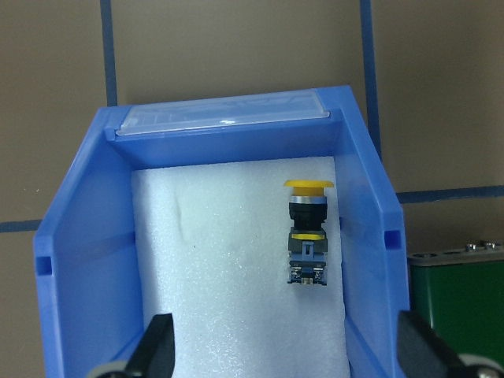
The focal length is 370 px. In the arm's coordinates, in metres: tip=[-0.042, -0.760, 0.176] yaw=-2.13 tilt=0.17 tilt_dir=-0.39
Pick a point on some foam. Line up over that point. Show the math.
Foam: at (214, 224)
Going straight down, the gripper lands at: (276, 269)
Gap right in the image ≈ -0.050 m
Gap up in the image ≈ 0.039 m
Image right, in the arm's axes = (cos(yaw), sin(yaw)) = (cos(-2.13), sin(-2.13)) = (-0.531, -0.848)
Image up, in the arm's axes = (-sin(yaw), cos(yaw)) = (0.848, -0.531)
Move = gap right × image right + gap up × image up = -0.050 × (-0.531, -0.848) + 0.039 × (0.848, -0.531) = (0.060, 0.022) m
New position = tip + move = (-0.042, -0.760) + (0.060, 0.022) = (0.018, -0.738) m
Distance to move = √(0.060² + 0.022²) = 0.064 m
Lined up to begin with (within 0.02 m)? 0.064 ≥ 0.02, so no
